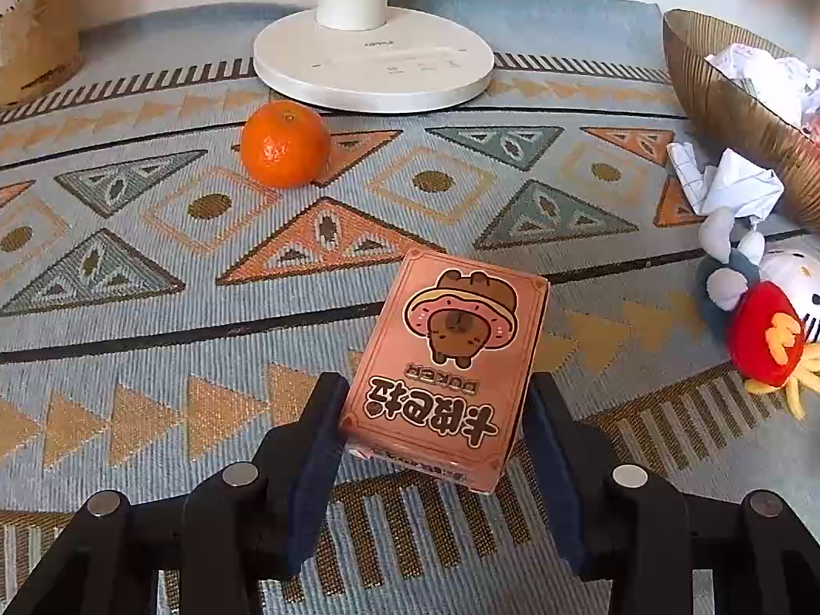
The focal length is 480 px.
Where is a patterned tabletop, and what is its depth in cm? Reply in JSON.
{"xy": [89, 442], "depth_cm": 10.9}
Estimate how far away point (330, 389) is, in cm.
10.9
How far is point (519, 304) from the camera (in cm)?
12.0
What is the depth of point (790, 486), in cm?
12.7
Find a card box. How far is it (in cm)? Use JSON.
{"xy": [448, 365], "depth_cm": 11.2}
